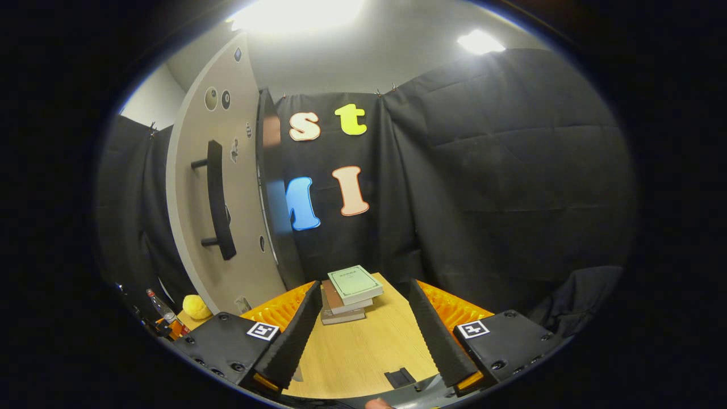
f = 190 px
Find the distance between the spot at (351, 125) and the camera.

103.2 centimeters

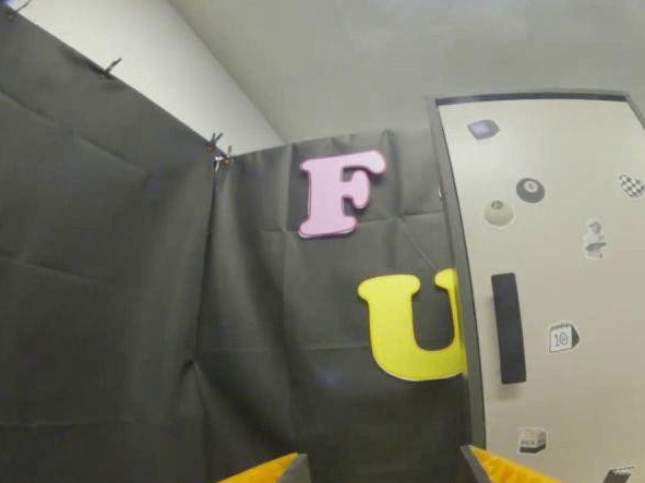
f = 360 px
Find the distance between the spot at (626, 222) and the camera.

34.5 centimeters

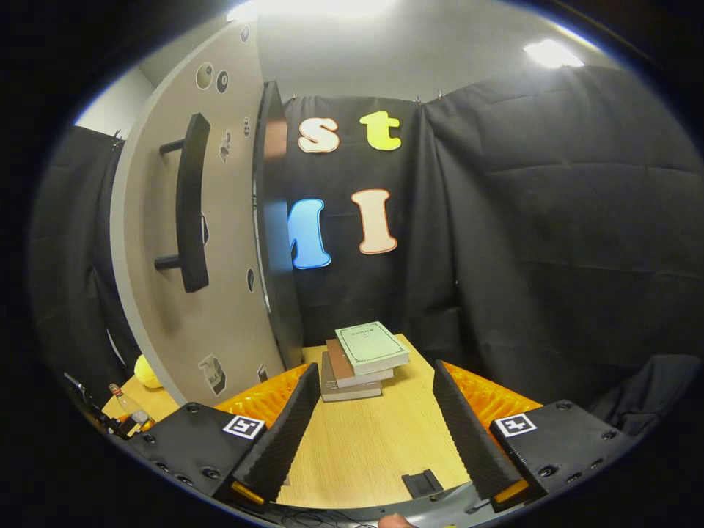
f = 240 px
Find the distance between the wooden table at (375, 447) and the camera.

36.8 centimeters

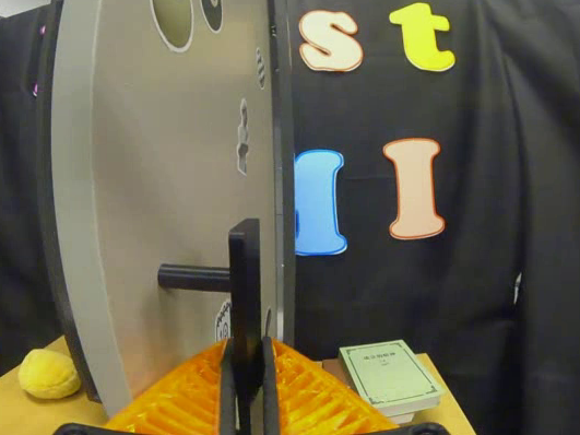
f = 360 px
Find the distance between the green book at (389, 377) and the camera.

65.4 centimeters

